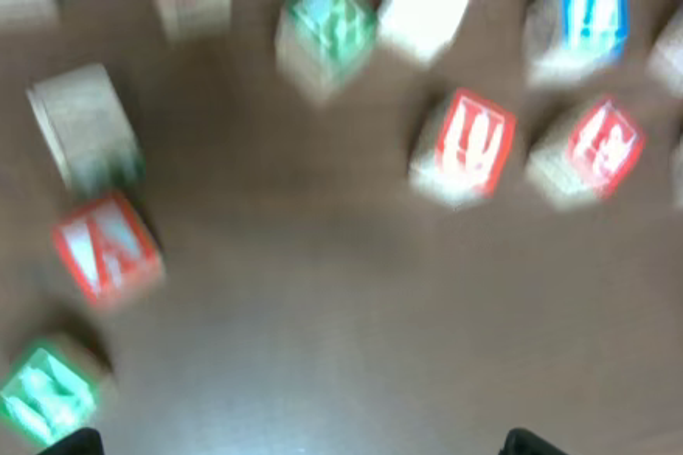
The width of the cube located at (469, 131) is 39 millimetres.
